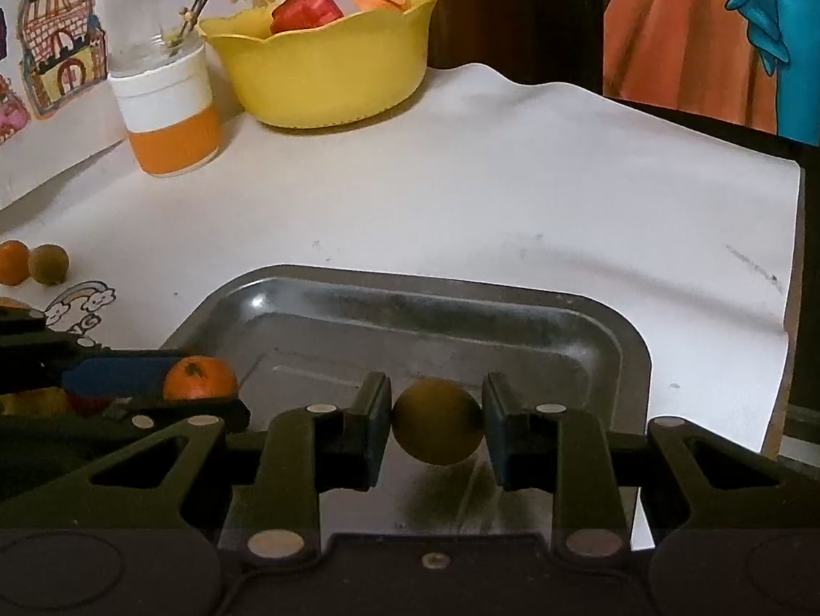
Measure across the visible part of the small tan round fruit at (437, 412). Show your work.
True span ≈ 2.2 cm
Edge pixels: (437, 379), (437, 465)
Span in pixels = 465 - 379 = 86 px
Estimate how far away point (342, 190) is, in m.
0.353
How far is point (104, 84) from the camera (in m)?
0.374
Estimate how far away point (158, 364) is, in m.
0.181
